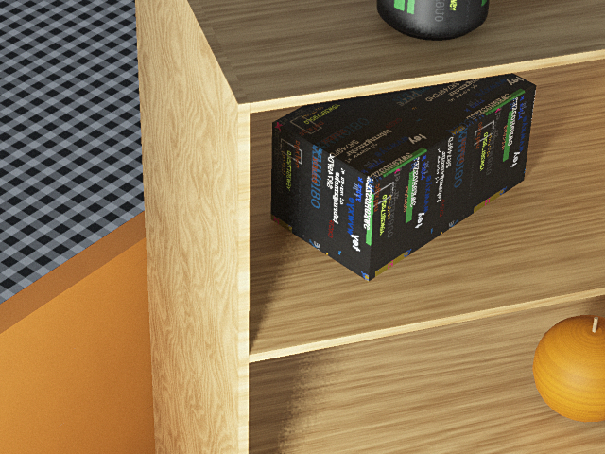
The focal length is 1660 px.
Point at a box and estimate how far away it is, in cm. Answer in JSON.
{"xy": [397, 165], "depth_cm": 84.1}
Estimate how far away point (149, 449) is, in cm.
116.3
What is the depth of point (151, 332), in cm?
108.7
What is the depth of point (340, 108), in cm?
88.1
